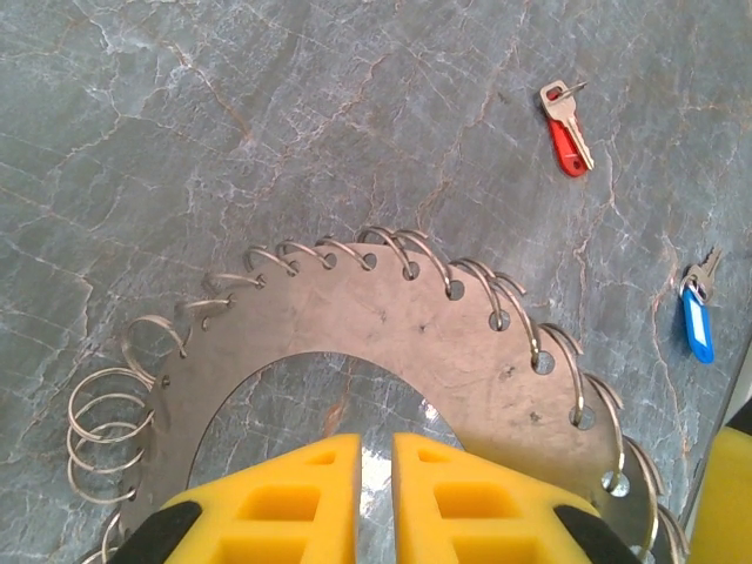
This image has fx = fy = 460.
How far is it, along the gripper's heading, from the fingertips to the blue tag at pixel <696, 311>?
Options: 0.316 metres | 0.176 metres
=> 0.176 metres
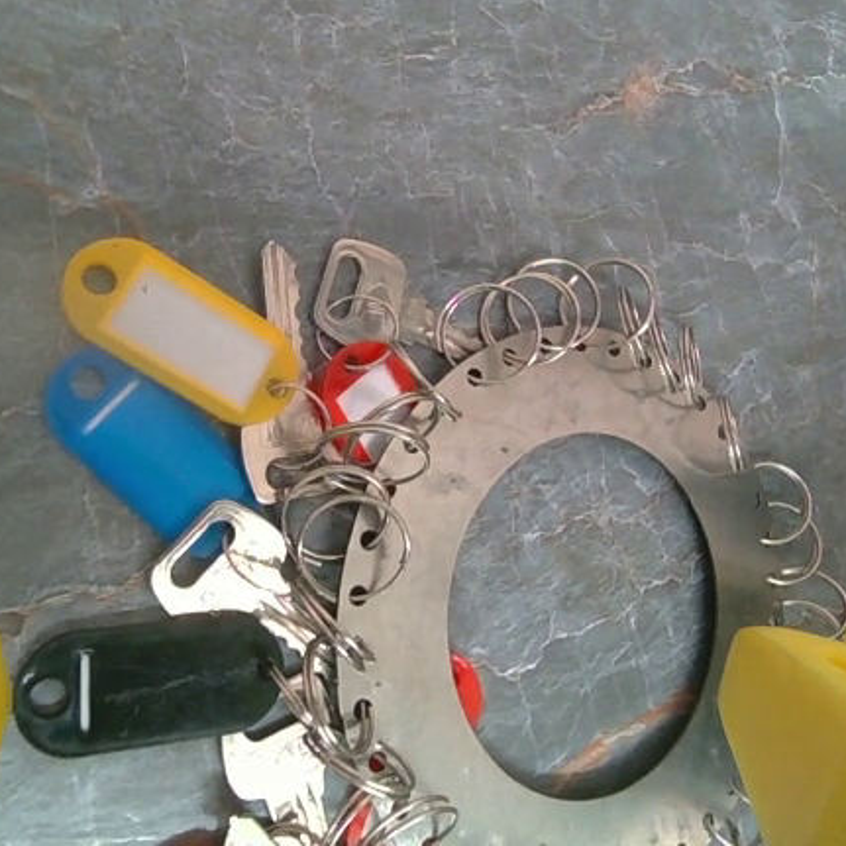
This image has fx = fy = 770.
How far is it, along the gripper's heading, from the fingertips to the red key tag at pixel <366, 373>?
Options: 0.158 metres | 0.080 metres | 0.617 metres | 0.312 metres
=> 0.080 metres
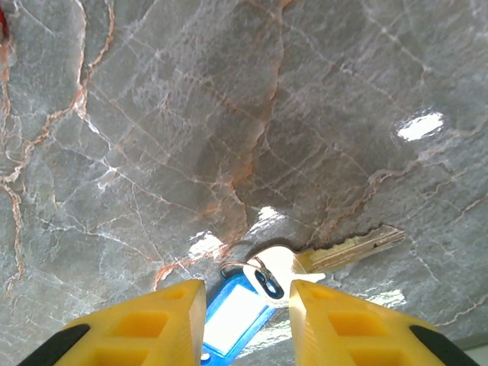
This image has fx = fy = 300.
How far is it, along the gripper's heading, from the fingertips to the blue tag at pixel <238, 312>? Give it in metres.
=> 0.009 metres.
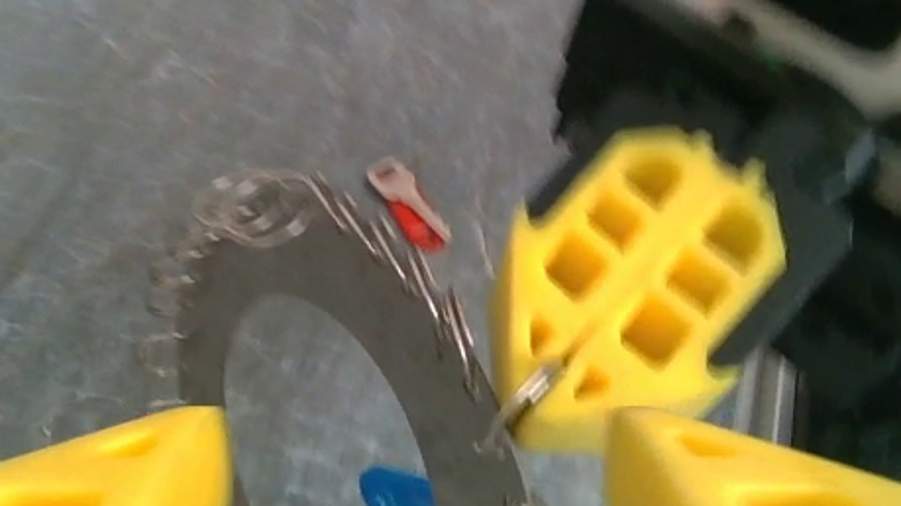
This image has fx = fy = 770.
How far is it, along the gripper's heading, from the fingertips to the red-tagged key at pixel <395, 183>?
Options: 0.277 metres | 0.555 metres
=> 0.277 metres
